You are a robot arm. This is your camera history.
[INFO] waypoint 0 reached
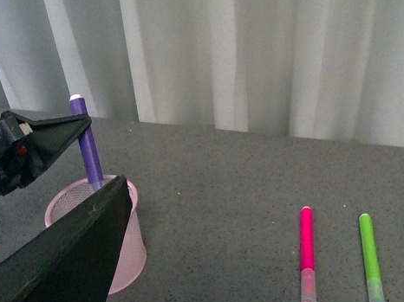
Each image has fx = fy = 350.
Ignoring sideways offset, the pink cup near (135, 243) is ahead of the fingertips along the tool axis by 17.9 cm.
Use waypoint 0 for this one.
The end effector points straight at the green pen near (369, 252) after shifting 14.6 cm to the right and 27.5 cm down.
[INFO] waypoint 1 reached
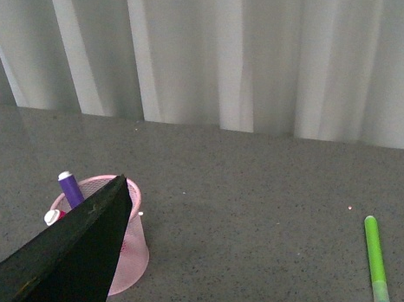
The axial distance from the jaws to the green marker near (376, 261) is 17.6 cm.
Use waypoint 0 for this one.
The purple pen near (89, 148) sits 29.4 cm from the gripper's fingertips.
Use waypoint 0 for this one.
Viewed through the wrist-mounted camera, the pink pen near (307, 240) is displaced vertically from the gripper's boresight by 27.7 cm down.
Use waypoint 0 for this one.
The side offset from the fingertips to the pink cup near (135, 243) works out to 12.2 cm to the left.
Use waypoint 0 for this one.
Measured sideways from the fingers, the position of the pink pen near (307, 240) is 7.6 cm to the right.
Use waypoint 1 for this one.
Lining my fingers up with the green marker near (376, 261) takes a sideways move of 15.0 cm to the right.
